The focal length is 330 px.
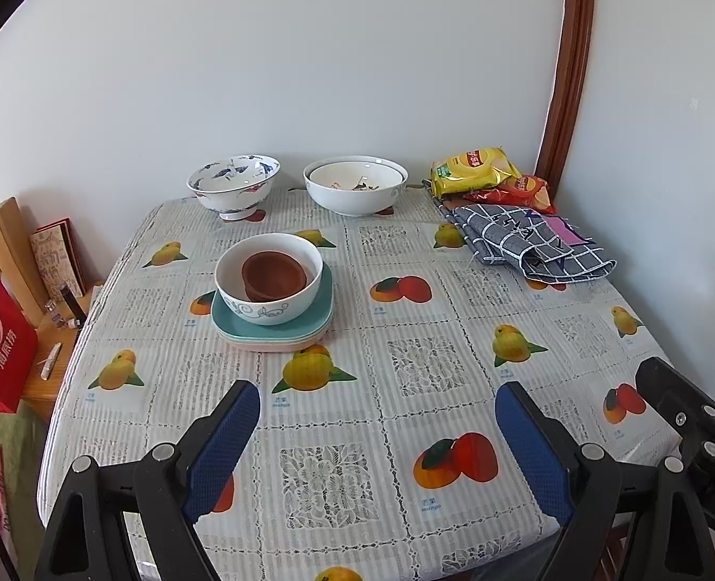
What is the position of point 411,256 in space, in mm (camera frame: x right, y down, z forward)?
(83, -52, 498)

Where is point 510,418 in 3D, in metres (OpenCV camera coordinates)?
(0.052, 0.044, 0.097)

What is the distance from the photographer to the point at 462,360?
35.1 cm

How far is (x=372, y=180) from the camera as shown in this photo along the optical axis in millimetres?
654

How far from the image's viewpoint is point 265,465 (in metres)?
0.255

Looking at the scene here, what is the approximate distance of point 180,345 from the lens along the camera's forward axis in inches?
13.85

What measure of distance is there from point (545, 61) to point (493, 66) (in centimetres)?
16.2

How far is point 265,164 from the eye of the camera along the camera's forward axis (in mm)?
605

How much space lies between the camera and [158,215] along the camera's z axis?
0.595 meters

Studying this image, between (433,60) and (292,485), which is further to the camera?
(433,60)

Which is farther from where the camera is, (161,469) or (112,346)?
(112,346)

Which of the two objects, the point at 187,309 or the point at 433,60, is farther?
the point at 433,60

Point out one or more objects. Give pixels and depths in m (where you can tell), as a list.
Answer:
- folded checked cloth (528, 244): 0.419 m
- large white bowl (355, 184)
- blue-patterned bowl (234, 187)
- table (436, 363): 0.349 m
- brown bowl (275, 274): 0.362 m

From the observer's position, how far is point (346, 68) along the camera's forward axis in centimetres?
55.3

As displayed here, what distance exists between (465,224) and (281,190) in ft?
1.288

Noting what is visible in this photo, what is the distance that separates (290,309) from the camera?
1.078ft

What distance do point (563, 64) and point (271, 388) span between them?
916 mm

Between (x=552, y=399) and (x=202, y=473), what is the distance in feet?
1.188
